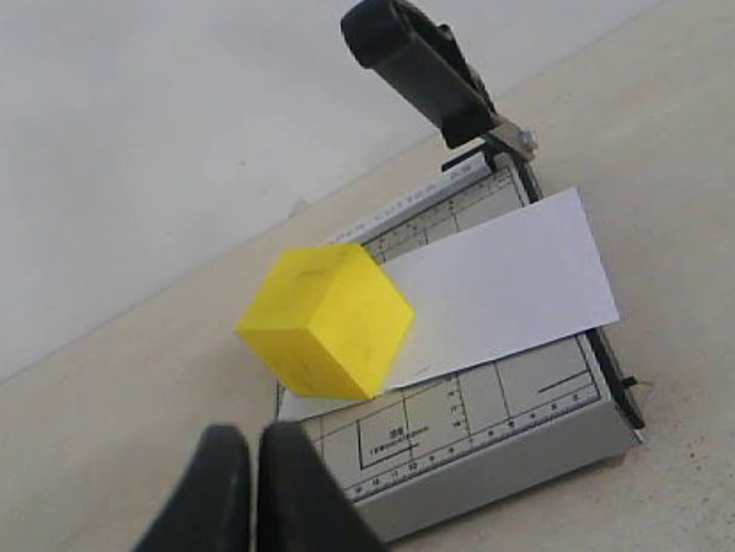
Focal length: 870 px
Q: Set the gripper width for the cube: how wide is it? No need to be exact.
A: 8 cm
